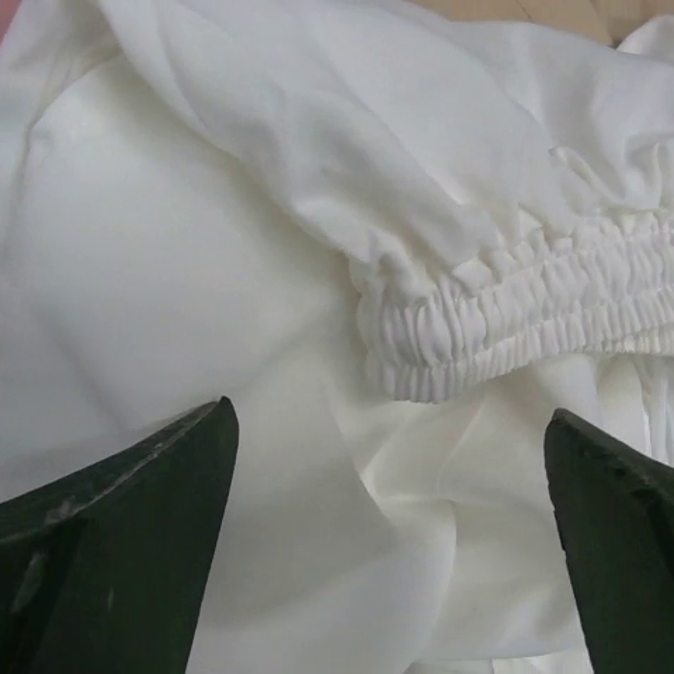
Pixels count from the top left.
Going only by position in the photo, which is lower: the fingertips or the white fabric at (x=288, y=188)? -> the fingertips
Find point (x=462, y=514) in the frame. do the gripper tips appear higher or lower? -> higher
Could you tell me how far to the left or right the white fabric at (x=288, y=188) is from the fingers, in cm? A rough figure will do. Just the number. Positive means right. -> -2
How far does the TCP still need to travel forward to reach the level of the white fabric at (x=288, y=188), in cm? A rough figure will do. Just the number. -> 3
